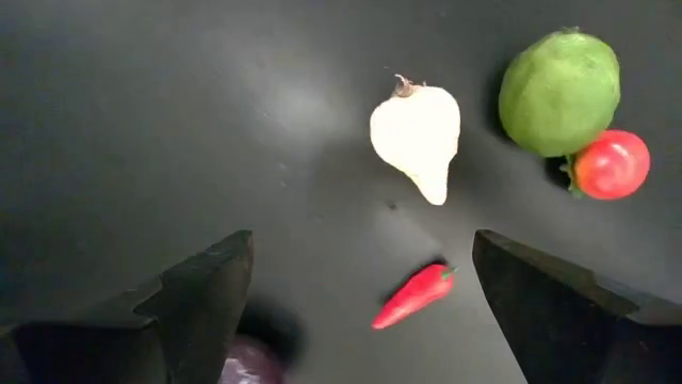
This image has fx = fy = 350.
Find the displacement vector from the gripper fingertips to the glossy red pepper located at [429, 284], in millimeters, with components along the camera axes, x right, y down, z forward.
(40, 34, 82)
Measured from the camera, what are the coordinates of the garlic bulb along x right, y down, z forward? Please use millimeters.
(35, -32, 156)
